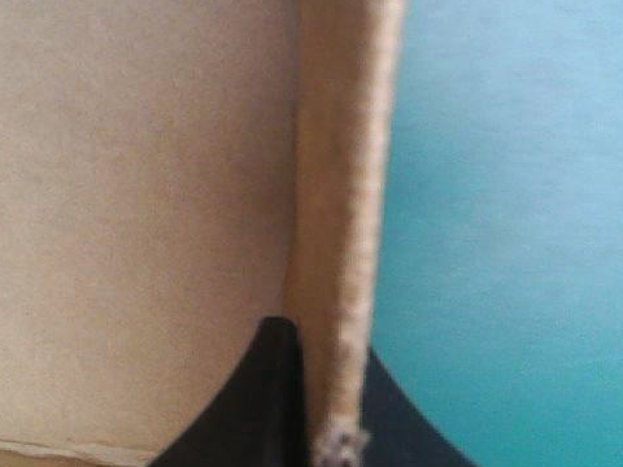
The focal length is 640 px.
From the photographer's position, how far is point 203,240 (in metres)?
0.168

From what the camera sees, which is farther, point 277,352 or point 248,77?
point 248,77

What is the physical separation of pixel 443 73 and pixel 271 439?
0.110 metres

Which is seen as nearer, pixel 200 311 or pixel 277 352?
pixel 277 352

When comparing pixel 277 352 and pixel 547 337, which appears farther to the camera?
pixel 547 337

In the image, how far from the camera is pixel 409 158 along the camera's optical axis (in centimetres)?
16.8

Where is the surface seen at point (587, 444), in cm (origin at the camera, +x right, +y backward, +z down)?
(8.1, -19.6, 6.2)

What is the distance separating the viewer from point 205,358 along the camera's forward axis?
0.181 meters

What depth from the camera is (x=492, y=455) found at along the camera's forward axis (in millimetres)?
198

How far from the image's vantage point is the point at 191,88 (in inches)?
6.03

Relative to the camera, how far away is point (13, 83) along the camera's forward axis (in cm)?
15.4

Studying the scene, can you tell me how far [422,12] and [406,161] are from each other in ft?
0.124

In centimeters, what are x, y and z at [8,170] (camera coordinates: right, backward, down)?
(-7.7, -16.2, -1.6)

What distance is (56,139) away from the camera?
0.159 m

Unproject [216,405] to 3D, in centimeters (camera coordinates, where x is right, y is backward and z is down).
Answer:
(-1.3, -8.8, 2.3)

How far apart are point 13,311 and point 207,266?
56mm

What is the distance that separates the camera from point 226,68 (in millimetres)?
151

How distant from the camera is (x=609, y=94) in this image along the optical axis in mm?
162

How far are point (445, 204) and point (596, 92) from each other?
1.83 inches

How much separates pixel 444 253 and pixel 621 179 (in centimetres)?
4.9

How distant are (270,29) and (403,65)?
1.39 inches
